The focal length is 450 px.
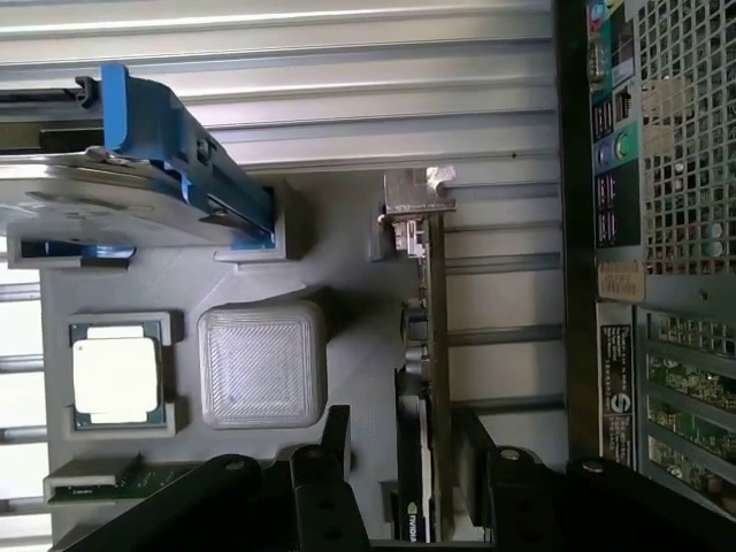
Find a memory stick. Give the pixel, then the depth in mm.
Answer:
(129,488), 218 mm

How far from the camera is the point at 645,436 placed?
0.230 m

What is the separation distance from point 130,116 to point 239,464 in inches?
2.93

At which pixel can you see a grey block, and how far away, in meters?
(262,362), 0.102 meters

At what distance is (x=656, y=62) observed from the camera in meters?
0.178

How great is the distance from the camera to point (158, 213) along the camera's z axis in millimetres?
141

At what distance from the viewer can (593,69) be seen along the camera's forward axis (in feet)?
0.723

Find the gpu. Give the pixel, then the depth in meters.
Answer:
[424,381], 0.169 meters

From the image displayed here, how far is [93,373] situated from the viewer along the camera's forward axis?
8.87 inches

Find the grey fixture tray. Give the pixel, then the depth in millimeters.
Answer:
(346,265), 242 millimeters

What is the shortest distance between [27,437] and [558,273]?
1.015 feet

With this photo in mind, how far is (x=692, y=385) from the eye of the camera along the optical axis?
0.228 metres

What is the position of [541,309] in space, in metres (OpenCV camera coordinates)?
(0.096, 0.016, 0.248)

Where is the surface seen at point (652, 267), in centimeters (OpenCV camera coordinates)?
(11.8, -0.6, 18.6)

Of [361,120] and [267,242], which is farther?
[361,120]

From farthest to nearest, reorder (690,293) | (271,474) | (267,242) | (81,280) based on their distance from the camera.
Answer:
(81,280) → (267,242) → (690,293) → (271,474)

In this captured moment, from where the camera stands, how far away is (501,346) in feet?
0.816

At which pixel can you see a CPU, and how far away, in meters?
(116,381), 0.225 meters

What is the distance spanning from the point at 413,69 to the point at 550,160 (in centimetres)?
9.0

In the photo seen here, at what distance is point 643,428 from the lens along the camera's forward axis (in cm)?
23.0

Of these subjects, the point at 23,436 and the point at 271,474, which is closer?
the point at 271,474

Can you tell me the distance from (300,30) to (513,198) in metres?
0.150
